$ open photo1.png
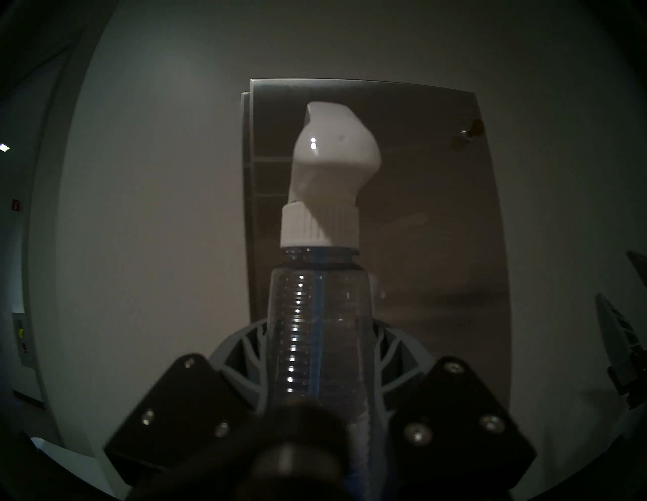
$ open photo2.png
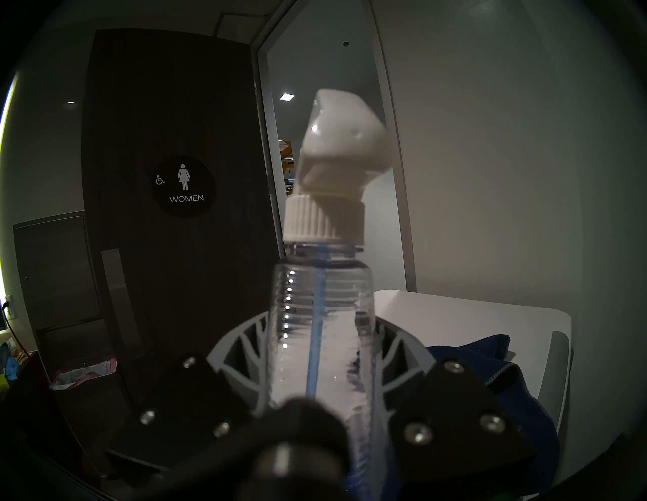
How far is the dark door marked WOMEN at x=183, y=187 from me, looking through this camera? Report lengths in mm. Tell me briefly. Roughly 1111 millimetres from the viewpoint.
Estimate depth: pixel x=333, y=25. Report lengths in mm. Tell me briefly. It's about 1620 millimetres away.
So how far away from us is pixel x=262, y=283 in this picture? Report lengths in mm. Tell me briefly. It's roughly 1383 millimetres from the lens.
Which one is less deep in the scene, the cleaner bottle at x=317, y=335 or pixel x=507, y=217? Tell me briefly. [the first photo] It looks like the cleaner bottle at x=317, y=335 is nearer.
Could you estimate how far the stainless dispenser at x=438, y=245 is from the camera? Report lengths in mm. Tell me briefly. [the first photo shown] The camera is 274 millimetres from the stainless dispenser at x=438, y=245.
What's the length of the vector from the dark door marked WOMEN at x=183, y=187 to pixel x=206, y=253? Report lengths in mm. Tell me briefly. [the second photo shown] Around 334 millimetres.
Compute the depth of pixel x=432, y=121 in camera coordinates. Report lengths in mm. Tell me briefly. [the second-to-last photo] About 286 millimetres.
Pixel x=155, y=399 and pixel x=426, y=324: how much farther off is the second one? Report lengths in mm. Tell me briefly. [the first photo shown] 206 millimetres more distance.
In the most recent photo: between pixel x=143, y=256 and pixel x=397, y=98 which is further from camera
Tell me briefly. Pixel x=143, y=256 is deeper.
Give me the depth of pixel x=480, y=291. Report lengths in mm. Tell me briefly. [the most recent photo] Around 604 millimetres.
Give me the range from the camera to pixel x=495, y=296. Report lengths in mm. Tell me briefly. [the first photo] 277 millimetres.
